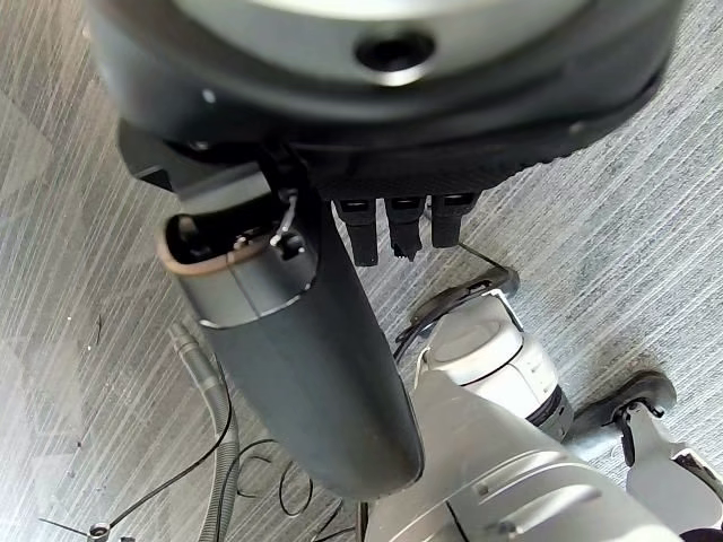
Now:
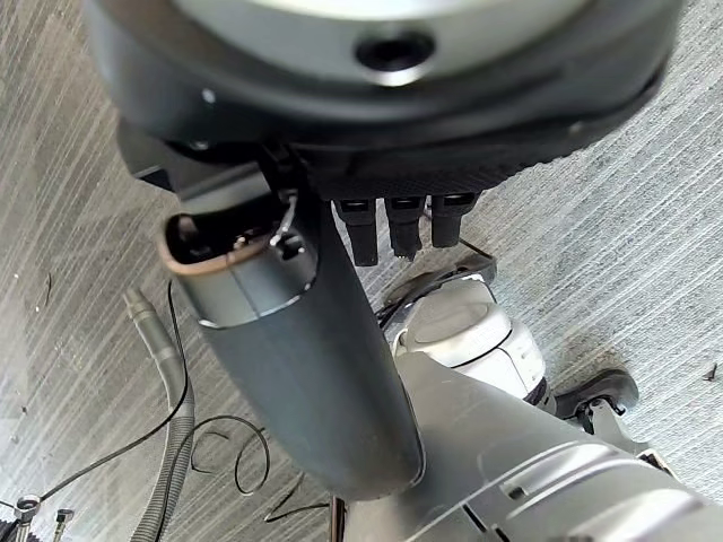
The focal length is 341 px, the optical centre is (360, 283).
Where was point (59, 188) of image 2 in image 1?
[105, 236]
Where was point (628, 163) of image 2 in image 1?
[641, 166]
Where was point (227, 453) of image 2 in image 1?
[270, 477]
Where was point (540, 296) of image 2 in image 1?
[566, 303]
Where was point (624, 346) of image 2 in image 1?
[657, 347]
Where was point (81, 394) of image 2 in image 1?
[131, 426]
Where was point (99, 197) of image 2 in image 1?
[142, 241]
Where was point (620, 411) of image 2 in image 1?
[659, 413]
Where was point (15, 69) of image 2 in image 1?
[61, 131]
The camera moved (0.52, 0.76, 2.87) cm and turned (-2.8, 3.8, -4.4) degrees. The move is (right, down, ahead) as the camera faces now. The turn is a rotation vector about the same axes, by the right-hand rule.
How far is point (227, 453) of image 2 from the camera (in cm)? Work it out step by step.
Same point in image 1: (270, 477)
Lens distortion: small
Corrected for the turn = (270, 477) rotated by (2.8, -3.8, 4.4) degrees = (234, 451)
Disparity in x = 234 - 227 = 7 px, too small to triangulate
Depth ≈ 77.9 cm
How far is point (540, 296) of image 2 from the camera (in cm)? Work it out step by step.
Same point in image 1: (566, 303)
Lens distortion: small
Corrected for the turn = (566, 303) rotated by (2.8, -3.8, 4.4) degrees = (534, 300)
Disparity in x = 534 - 540 = -6 px, too small to triangulate
Depth ≈ 55.6 cm
